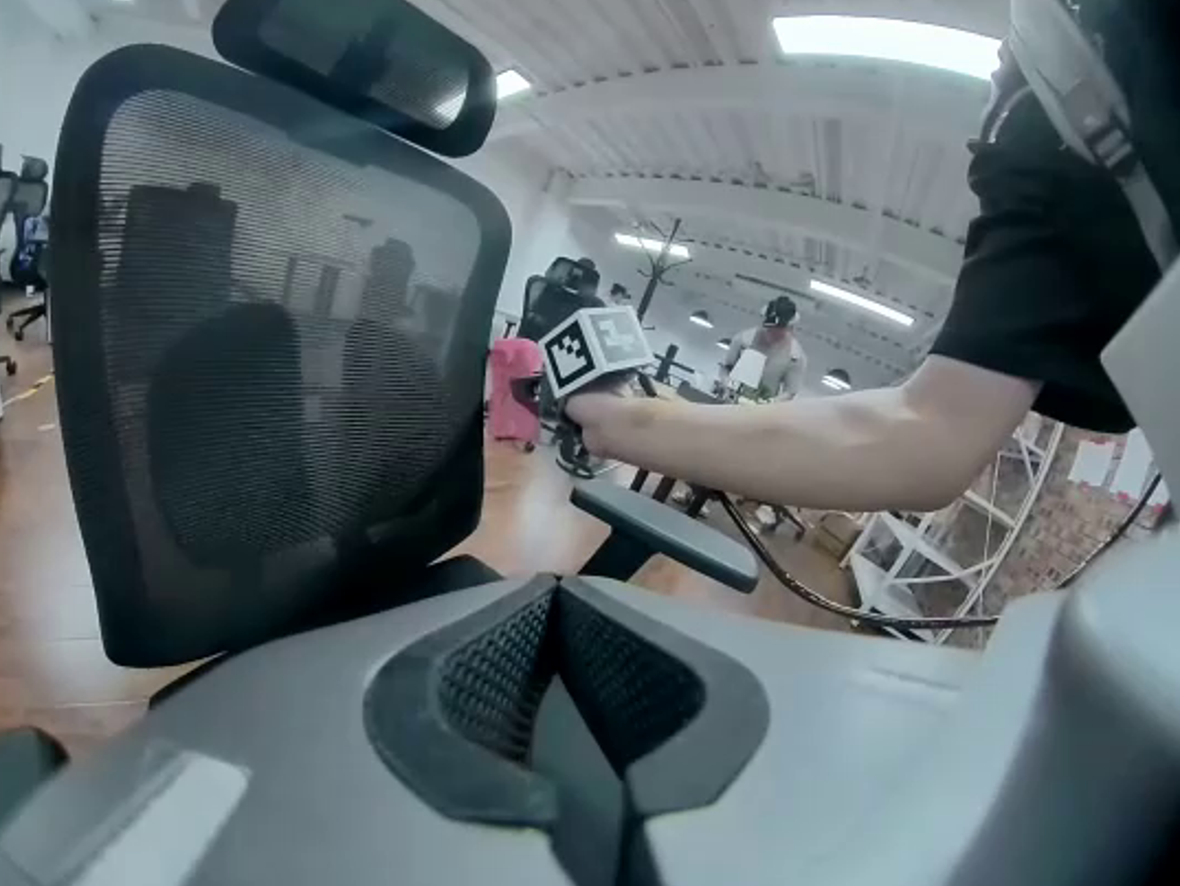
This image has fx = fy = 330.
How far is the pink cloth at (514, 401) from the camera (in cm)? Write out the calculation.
Real span ≈ 13.5 cm
Opposite edges: (513, 438), (517, 339)
Span in pixels = √((517 - 513)² + (438 - 339)²) = 99 px
Distance = focal length × real span / span in pixels = 330 × 13.5 / 99 = 45.0 cm
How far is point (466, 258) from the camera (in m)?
0.38
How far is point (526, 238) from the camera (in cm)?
392.3
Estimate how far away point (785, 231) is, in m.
2.51
